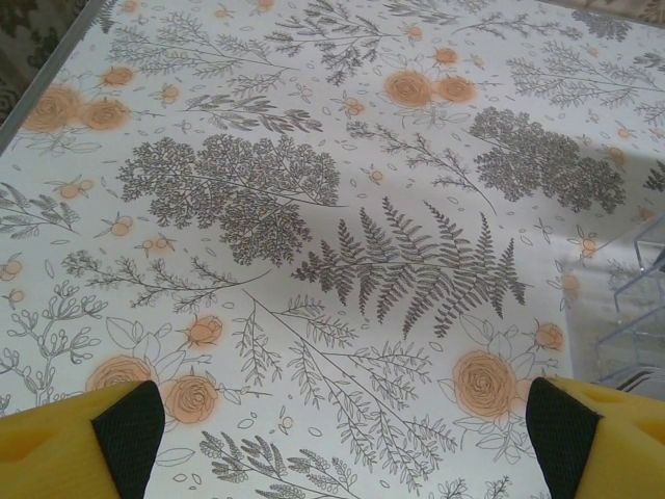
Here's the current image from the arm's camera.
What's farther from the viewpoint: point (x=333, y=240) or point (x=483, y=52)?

Point (x=483, y=52), it's more distant.

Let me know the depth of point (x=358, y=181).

Its depth is about 0.300 meters.

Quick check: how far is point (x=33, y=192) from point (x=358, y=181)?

Roughly 0.226 meters.

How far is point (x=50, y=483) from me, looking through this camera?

It's about 0.061 meters away.

